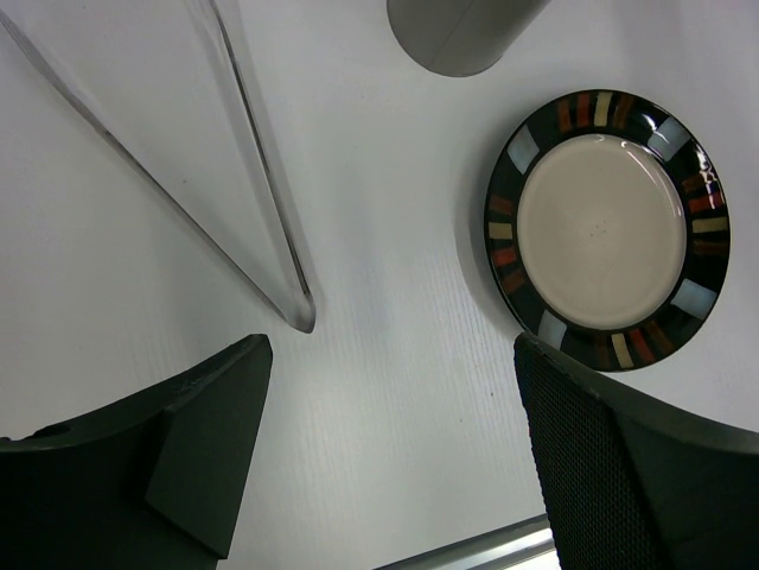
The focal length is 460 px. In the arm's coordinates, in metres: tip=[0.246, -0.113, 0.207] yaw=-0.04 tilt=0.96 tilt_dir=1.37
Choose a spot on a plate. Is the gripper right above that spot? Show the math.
Plate: pixel (607, 220)
Going straight down, the gripper lands at: (331, 331)
Gap right in the image ≈ 0.226 m
Gap up in the image ≈ 0.091 m
Image right, in the arm's axes = (cos(yaw), sin(yaw)) = (cos(-0.04), sin(-0.04)) = (0.999, -0.040)
Image up, in the arm's axes = (-sin(yaw), cos(yaw)) = (0.040, 0.999)
Move = gap right × image right + gap up × image up = 0.226 × (0.999, -0.040) + 0.091 × (0.040, 0.999) = (0.229, 0.082) m
Target = tip + move = (0.246, -0.113) + (0.229, 0.082) = (0.475, -0.031) m
Length of the move = √(0.229² + 0.082²) = 0.243 m
Lined up (within 0.02 m)? 0.243 ≥ 0.02, so no
